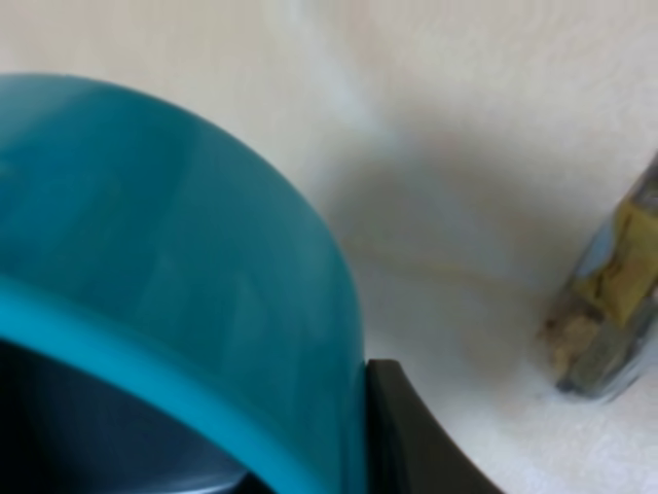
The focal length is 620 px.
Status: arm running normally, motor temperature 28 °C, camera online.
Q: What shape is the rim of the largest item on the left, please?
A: Curved and rounded
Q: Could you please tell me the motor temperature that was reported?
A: 28 °C
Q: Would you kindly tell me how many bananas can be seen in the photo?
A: There are zero bananas in the photo.
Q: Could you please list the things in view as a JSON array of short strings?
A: ["teal bowl or cup", "black gripper finger", "blurry silver and yellow object", "pale beige surface"]
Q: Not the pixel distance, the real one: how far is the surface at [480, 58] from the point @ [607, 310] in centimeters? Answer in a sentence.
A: The vector from the surface at [480, 58] to the point @ [607, 310] has a length of 10.6 cm.
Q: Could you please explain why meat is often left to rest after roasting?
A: Resting lets the juices settle back through the meat, so less is lost when it is carved.
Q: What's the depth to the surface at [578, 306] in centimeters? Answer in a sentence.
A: In this image, the depth of the surface at [578, 306] is roughly 25.2 cm.
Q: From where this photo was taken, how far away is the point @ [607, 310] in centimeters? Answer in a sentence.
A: The distance from the camera to the point @ [607, 310] comes out to 24.0 cm.
